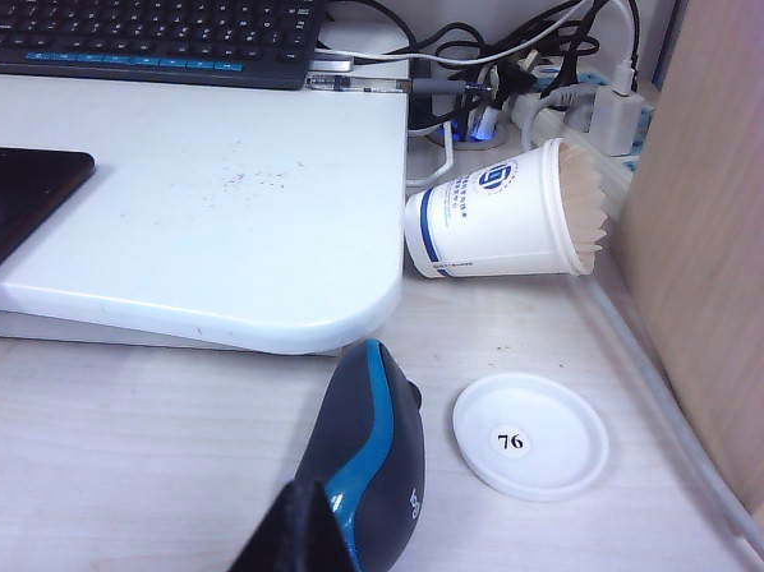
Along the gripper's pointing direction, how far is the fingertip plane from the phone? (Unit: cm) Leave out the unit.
22.6
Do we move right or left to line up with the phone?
left
